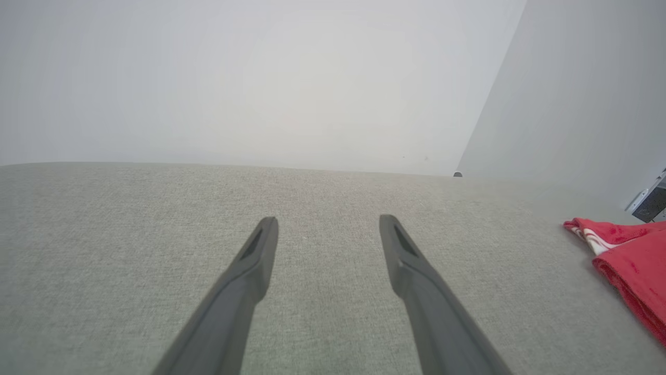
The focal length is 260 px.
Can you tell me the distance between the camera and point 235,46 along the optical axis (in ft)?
1.497

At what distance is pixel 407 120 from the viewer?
59.5 cm

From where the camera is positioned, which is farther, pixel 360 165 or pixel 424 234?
pixel 360 165

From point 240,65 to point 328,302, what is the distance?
450 millimetres

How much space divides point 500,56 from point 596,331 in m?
0.569

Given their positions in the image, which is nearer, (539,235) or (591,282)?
(591,282)

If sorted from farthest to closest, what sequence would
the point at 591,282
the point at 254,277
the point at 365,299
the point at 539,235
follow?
1. the point at 539,235
2. the point at 591,282
3. the point at 365,299
4. the point at 254,277

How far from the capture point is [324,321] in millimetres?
171

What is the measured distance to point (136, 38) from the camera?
1.375 ft

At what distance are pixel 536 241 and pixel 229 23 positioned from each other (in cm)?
55.5

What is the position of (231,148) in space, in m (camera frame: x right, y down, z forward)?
(-0.212, -0.064, 0.543)

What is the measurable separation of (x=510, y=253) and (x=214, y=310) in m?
0.290

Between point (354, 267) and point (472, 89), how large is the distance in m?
0.562

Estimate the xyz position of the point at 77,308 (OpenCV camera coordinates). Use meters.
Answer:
(-0.167, 0.086, 0.159)

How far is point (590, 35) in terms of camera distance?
1.667 ft

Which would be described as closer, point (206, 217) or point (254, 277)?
point (254, 277)

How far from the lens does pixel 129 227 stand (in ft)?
0.739

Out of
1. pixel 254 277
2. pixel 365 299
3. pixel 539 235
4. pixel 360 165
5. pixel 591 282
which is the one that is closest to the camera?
pixel 254 277

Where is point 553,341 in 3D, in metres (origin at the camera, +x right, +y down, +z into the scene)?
(0.165, 0.122, 0.179)

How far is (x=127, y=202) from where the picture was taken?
25.8 cm

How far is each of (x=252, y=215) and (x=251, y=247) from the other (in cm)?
18.3

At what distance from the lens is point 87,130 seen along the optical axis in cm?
46.8

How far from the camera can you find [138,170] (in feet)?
1.069
